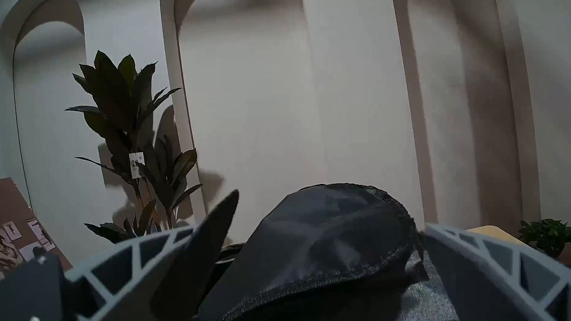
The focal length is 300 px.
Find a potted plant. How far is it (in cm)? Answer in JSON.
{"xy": [549, 234], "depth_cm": 149.6}
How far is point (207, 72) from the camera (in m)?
1.756
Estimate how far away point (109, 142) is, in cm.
131.6
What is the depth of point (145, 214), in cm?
134.3
